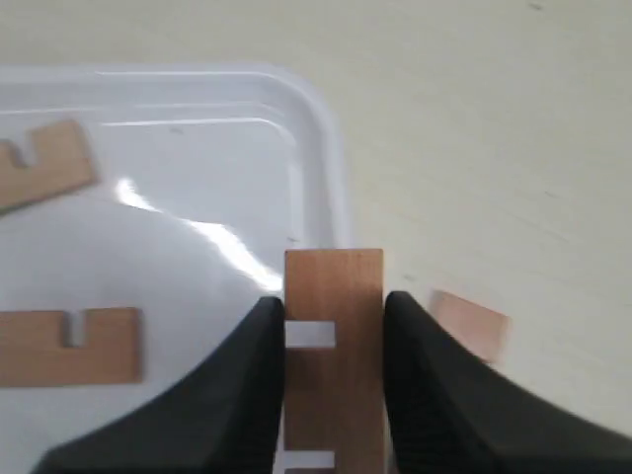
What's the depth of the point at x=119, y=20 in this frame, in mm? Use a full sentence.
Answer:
From the lens, the point at x=119, y=20 is about 206 millimetres away.
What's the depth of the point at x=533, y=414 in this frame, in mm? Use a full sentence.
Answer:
From the lens, the point at x=533, y=414 is about 65 millimetres away.
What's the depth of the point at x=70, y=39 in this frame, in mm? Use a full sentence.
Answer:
From the lens, the point at x=70, y=39 is about 202 millimetres away.
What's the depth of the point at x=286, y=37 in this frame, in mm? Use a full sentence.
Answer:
From the lens, the point at x=286, y=37 is about 206 millimetres away.
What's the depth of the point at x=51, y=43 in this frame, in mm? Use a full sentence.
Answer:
From the lens, the point at x=51, y=43 is about 201 millimetres away.
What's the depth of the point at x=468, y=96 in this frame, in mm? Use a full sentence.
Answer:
From the lens, the point at x=468, y=96 is about 201 millimetres away.
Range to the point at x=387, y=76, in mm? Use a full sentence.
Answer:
The point at x=387, y=76 sits 202 millimetres from the camera.
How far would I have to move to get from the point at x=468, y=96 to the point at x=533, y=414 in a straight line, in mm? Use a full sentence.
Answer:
The vector from the point at x=468, y=96 to the point at x=533, y=414 has a length of 159 millimetres.
